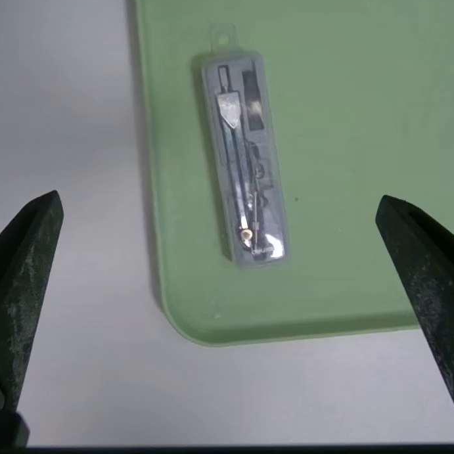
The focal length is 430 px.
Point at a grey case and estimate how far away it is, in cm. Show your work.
Position in the image: (245, 158)
Edges: (229, 52), (261, 263)
Apparent span = sqrt((261 - 229)**2 + (263 - 52)**2) = 213 px
Physical span ~ 12.4 cm
Depth = focal length * physical span / apparent span = 430 * 12.4 / 213 = 25.0 cm
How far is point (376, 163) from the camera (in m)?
0.262
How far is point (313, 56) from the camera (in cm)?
25.3
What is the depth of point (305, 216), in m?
0.265
